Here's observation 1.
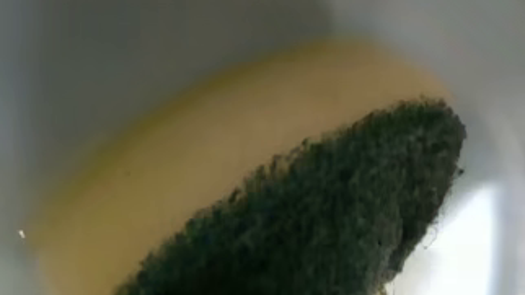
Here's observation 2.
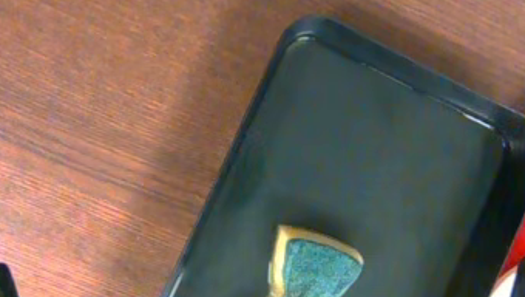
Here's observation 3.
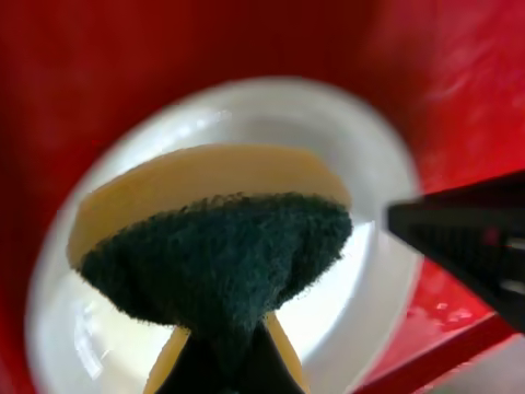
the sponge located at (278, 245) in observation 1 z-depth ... 8 cm
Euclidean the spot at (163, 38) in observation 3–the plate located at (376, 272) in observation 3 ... 17 cm
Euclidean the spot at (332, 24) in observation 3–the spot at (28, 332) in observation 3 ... 19 cm
